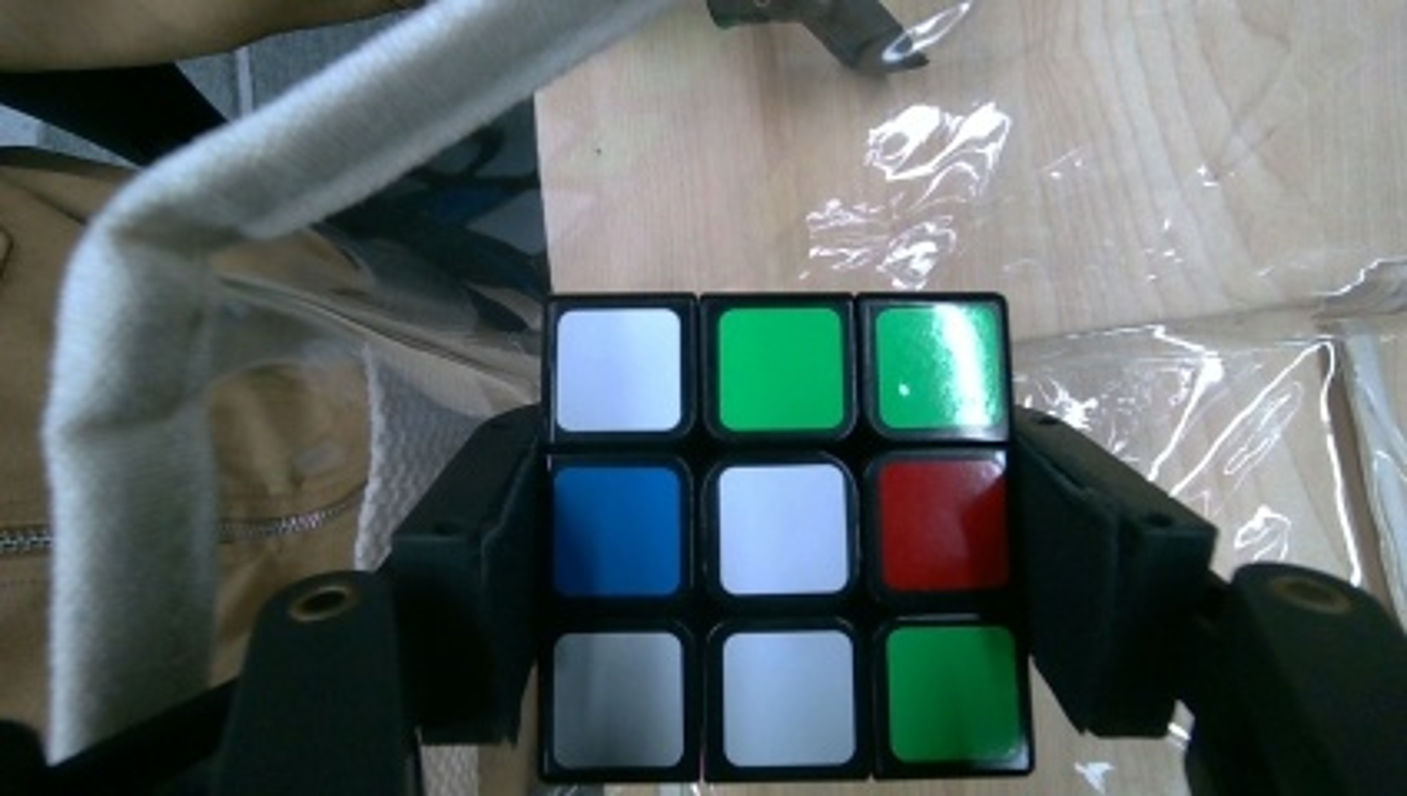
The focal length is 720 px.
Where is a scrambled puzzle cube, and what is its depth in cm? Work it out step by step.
Position in the image: (781, 535)
Edges: (545, 538), (1010, 538)
Apparent size = 1010 - 545 = 465 px
Real size ≈ 5.6 cm
Depth = focal length · real size / apparent size = 720 · 5.6 / 465 = 8.7 cm
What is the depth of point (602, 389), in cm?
9.0
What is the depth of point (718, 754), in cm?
8.3
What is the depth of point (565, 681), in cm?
8.5
